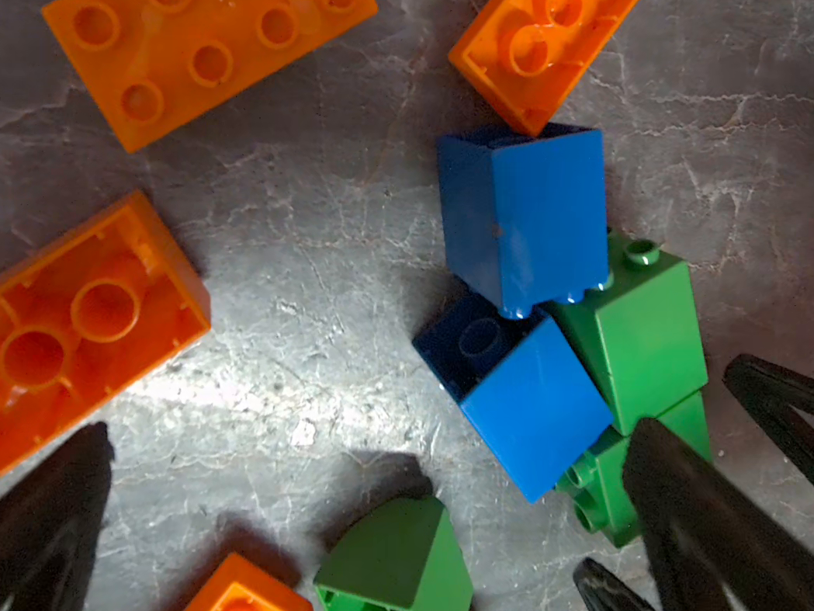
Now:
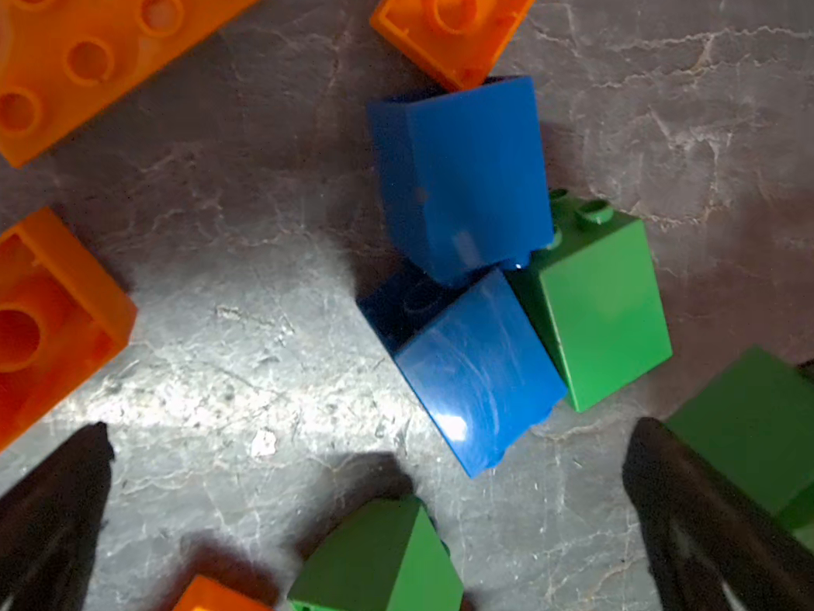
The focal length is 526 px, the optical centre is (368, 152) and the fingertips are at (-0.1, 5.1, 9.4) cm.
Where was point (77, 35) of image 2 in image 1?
[203, 38]
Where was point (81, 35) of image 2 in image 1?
[207, 39]
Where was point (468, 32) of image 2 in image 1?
[536, 76]
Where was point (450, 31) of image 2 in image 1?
[521, 73]
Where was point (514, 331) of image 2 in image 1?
[565, 360]
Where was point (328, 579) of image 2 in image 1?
[352, 568]
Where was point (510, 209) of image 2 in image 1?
[571, 249]
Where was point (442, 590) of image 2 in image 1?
[458, 589]
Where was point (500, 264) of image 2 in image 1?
[557, 298]
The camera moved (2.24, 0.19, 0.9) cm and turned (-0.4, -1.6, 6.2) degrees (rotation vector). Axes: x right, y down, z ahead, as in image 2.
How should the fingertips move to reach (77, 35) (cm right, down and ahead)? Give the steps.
Match in image 1: (203, 38)
Lens distortion: small
With the camera's turn undone = (203, 38) rotated by (0.4, 1.6, -6.2) degrees = (207, 53)
Disparity in x = 207 - 77 = 130 px
Pixels from centre = 207 - 368 = -161 px
Depth = (focal length × move right - pixels from centre × move ahead) / disparity = (526 × 2.24 - (-161) × 0.9) / 130 = (1178.24 - (-144.9)) / 130 = 1323.14 / 130 = 10.2 cm
Right of the camera ≈ -5.7 cm
Down from the camera ≈ -2.1 cm
Offset = (right, down, depth) - fingertips = (-5.7, -2.1, 10.2) - (-0.1, 5.1, 9.4) = (-5.6, -7.2, 0.8) cm
If I closed now, would that point be between the fingertips? no
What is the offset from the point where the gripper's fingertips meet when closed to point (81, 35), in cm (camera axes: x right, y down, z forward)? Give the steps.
Match in image 1: (207, 39)
Lens distortion: small
With the camera's turn undone = (207, 39) rotated by (0.4, 1.6, -6.2) degrees = (211, 53)
Disparity in x = 211 - 81 = 130 px
Pixels from centre = 211 - 368 = -157 px
Depth = (focal length × move right - pixels from centre × move ahead) / disparity = (526 × 2.24 - (-157) × 0.9) / 130 = (1178.24 - (-141.3)) / 130 = 1319.54 / 130 = 10.2 cm
Right of the camera ≈ -5.6 cm
Down from the camera ≈ -2.1 cm
Offset = (right, down, depth) - fingertips = (-5.6, -2.1, 10.2) - (-0.1, 5.1, 9.4) = (-5.5, -7.2, 0.8) cm
If I closed now, would that point be between the fingertips? no
